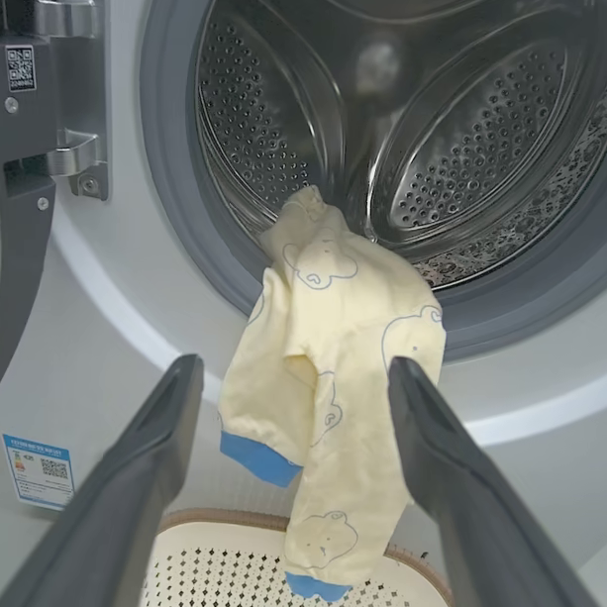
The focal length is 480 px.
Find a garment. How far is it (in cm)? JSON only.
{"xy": [348, 312], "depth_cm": 33.7}
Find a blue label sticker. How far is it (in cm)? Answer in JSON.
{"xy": [40, 462], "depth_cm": 47.6}
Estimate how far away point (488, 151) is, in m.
0.608
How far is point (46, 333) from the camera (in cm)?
37.5
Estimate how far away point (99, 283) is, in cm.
35.4
